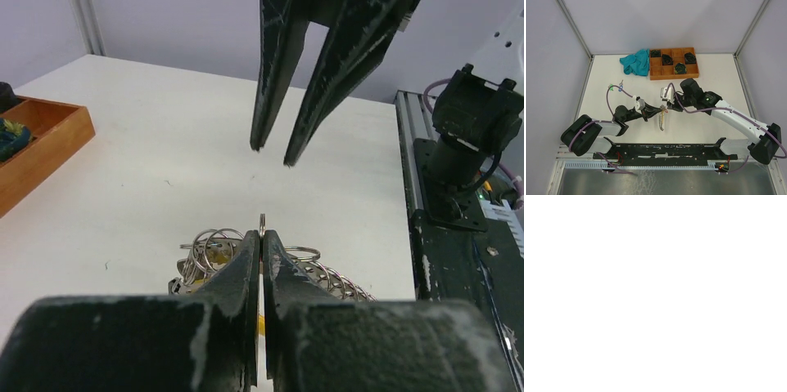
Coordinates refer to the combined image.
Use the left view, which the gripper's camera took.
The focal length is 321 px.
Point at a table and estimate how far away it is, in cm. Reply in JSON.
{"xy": [164, 163], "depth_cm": 44.7}
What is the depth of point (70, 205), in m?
0.376
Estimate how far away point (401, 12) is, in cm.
13.7
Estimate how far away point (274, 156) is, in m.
0.479
